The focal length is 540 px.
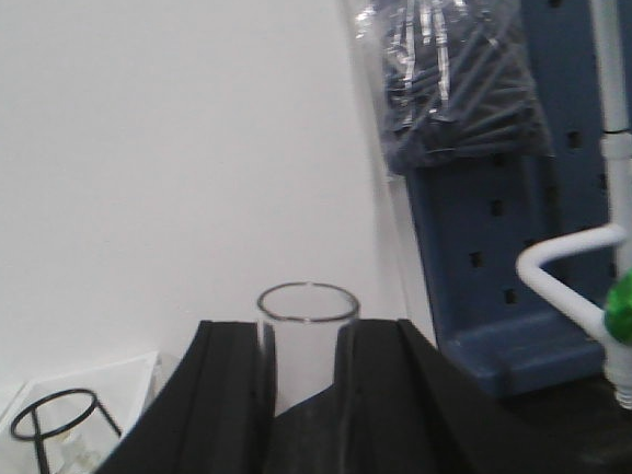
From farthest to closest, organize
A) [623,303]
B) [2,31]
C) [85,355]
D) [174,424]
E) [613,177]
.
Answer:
[85,355] > [2,31] > [613,177] > [623,303] > [174,424]

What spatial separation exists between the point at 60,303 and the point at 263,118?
31.9 centimetres

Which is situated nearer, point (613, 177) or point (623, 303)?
point (623, 303)

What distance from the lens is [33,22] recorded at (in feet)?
1.819

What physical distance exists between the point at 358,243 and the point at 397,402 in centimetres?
57.7

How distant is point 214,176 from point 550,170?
38.9cm

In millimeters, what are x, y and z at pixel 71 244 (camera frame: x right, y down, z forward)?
(-279, 9, 617)

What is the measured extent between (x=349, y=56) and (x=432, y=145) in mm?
151

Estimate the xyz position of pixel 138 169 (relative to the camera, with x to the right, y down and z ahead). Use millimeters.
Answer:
(-200, -77, 607)

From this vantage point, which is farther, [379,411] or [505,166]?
[505,166]

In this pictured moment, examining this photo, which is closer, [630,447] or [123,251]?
[630,447]

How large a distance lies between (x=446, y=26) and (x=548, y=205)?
0.246 m

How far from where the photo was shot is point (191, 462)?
0.243ft

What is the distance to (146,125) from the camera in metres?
0.597

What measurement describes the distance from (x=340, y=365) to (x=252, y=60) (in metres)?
0.545

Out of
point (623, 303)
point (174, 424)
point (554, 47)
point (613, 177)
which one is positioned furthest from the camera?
point (554, 47)

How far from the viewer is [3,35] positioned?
1.816 feet

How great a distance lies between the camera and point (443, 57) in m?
0.547

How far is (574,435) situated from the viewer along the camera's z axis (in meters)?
0.551

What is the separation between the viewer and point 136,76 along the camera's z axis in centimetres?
58.2

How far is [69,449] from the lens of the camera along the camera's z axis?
54.1cm

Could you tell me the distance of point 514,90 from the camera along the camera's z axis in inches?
21.78

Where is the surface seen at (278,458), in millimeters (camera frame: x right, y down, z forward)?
(-7, 41, 102)
